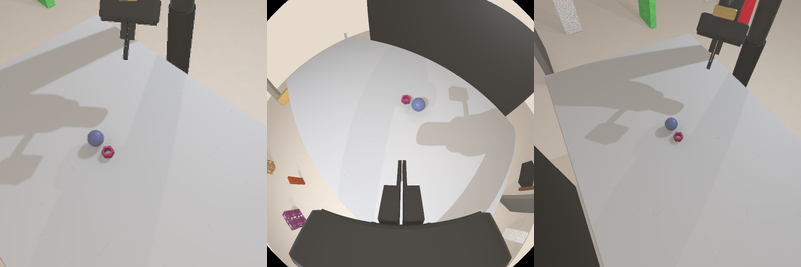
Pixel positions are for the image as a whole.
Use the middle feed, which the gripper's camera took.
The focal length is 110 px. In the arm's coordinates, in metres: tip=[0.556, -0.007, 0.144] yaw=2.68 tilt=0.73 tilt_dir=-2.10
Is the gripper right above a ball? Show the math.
Ball: pixel (418, 104)
Going straight down, the gripper lands at: (399, 169)
Offset right in the picture ~ 0.046 m
Offset up in the picture ~ 0.160 m
Picture right, in the arm's axes = (cos(yaw), sin(yaw)) = (cos(2.68), sin(2.68)) = (-0.895, 0.445)
Picture up, in the arm's axes = (-sin(yaw), cos(yaw)) = (-0.445, -0.895)
Move = offset right * picture right + offset up * picture up = 0.046 * (-0.895, 0.445) + 0.160 * (-0.445, -0.895) = (-0.112, -0.123) m
Goal = tip + move = (0.556, -0.007) + (-0.112, -0.123) = (0.444, -0.130) m
Distance to move = sqrt((-0.112)**2 + (-0.123)**2) = 0.166 m
Lined up (within 0.02 m)? 0.166 >= 0.02, so no
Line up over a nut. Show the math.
Nut: pixel (405, 98)
Going straight down, the gripper lands at: (399, 169)
Offset right in the picture ~ 0.017 m
Offset up in the picture ~ 0.208 m
Picture right, in the arm's axes = (cos(yaw), sin(yaw)) = (cos(2.68), sin(2.68)) = (-0.895, 0.445)
Picture up, in the arm's axes = (-sin(yaw), cos(yaw)) = (-0.445, -0.895)
Move = offset right * picture right + offset up * picture up = 0.017 * (-0.895, 0.445) + 0.208 * (-0.445, -0.895) = (-0.108, -0.179) m
Goal = tip + move = (0.556, -0.007) + (-0.108, -0.179) = (0.448, -0.186) m
Distance to move = sqrt((-0.108)**2 + (-0.179)**2) = 0.209 m
Already lined up (within 0.02 m)? 0.209 >= 0.02, so no
